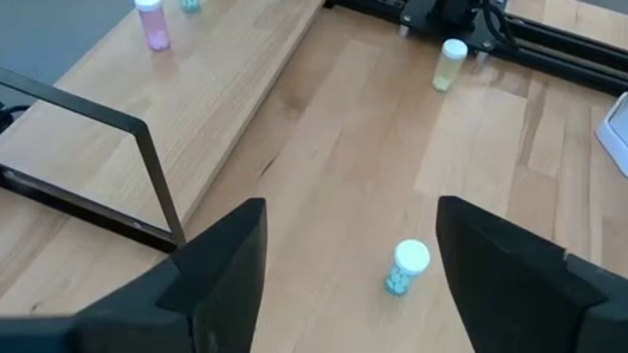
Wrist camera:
To get the white cap seen at column 410, row 253 to the horizontal middle of the wrist-camera image, which way does it need to be moved sideways?
[a] left
[b] right
Answer:
a
Does the white cap seen at column 410, row 253 span more than 6.8cm in width?
[a] Yes
[b] No
Answer:
b
